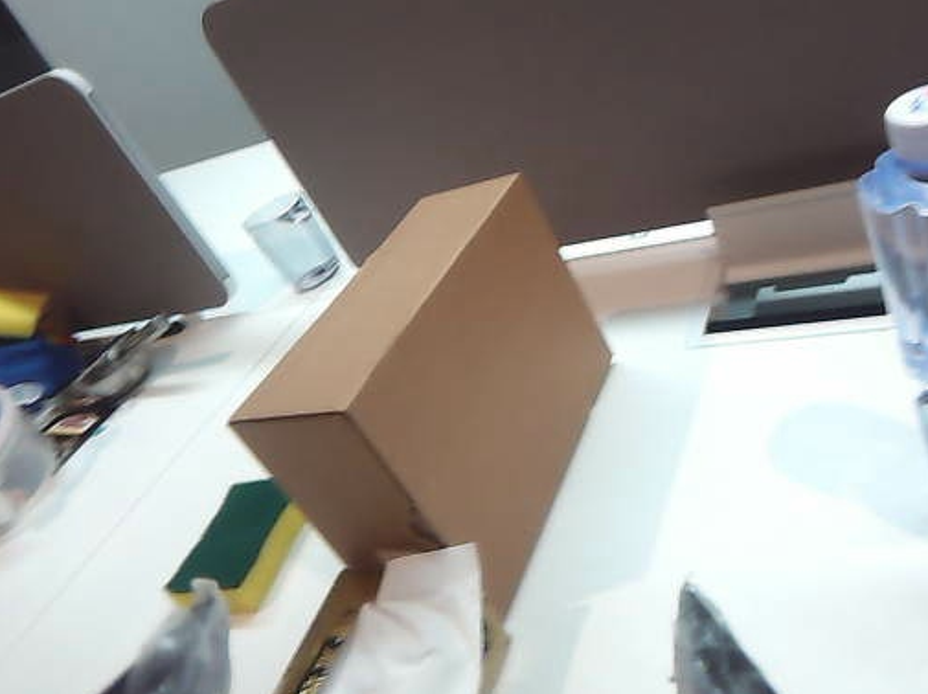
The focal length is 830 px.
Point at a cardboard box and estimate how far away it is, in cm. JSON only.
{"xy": [419, 423], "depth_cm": 44.5}
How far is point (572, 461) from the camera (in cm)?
57.3
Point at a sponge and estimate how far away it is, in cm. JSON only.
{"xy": [243, 548], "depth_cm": 59.9}
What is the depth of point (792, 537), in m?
0.453
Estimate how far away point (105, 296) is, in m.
1.079
